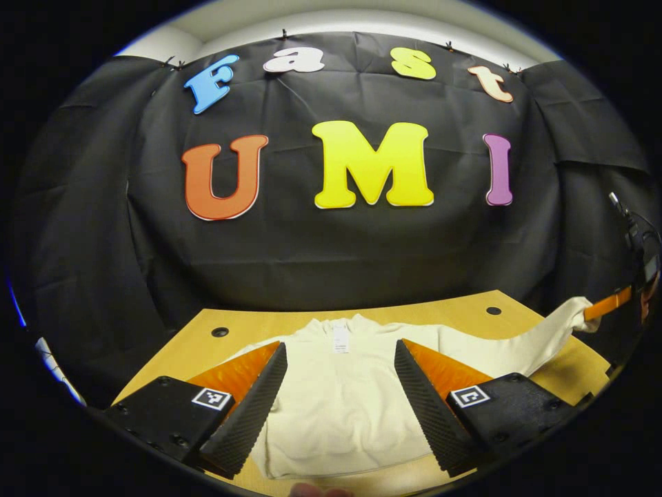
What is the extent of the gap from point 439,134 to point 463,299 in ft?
2.017

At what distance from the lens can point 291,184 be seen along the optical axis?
594 mm

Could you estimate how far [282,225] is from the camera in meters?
0.615

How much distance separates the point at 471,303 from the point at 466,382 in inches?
25.38

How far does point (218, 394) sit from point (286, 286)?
0.591m

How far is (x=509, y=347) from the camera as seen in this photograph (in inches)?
13.64

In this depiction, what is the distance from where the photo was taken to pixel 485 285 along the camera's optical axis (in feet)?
2.116

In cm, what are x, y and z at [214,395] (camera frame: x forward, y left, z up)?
(6.4, 5.1, -7.0)

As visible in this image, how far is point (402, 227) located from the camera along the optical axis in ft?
1.992

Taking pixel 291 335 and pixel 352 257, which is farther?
pixel 352 257

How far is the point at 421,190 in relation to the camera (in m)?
0.590

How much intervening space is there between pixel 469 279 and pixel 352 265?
416mm

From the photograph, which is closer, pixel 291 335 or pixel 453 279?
pixel 291 335

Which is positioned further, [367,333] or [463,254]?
[463,254]

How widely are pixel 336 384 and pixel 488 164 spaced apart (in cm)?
80.9

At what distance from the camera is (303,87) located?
525mm

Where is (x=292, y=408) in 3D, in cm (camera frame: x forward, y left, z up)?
(25.7, 6.7, -28.5)

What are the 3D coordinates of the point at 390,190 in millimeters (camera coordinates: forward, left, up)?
(592, -168, 187)

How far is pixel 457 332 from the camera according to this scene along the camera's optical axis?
441mm

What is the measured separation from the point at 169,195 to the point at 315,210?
50.9cm

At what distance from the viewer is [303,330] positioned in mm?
521
